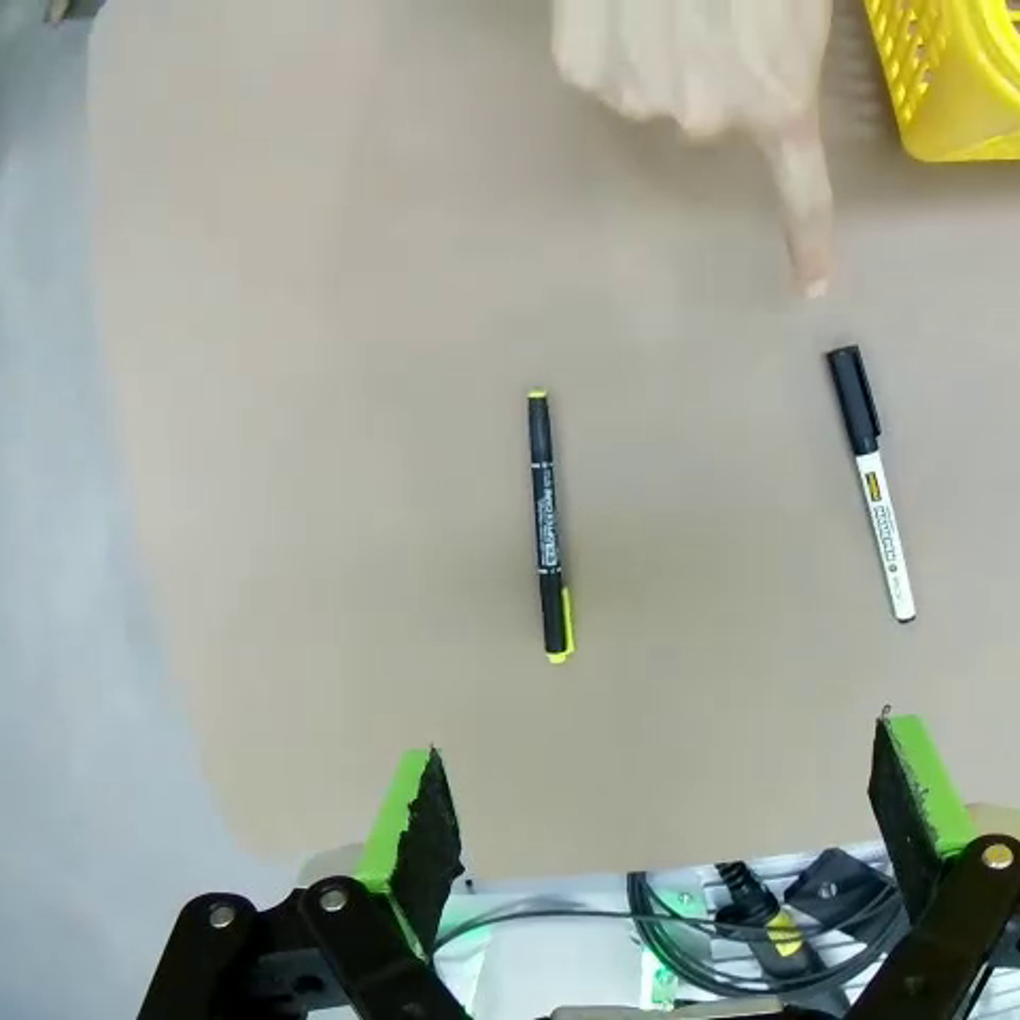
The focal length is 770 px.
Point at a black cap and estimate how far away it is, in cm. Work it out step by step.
Pixel: (846, 362)
Endpoints: (841, 349), (870, 452)
Span in the image = sqrt((870 - 841)^2 + (452 - 349)^2) = 107 px
Physical span: about 5.0 cm
Depth = focal length * physical span / span in the image = 770 * 5.0 / 107 = 36.0 cm
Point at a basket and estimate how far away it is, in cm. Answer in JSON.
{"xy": [987, 75], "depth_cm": 15.3}
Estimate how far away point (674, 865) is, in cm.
40.7
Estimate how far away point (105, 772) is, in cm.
144.9
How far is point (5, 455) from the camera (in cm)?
132.2
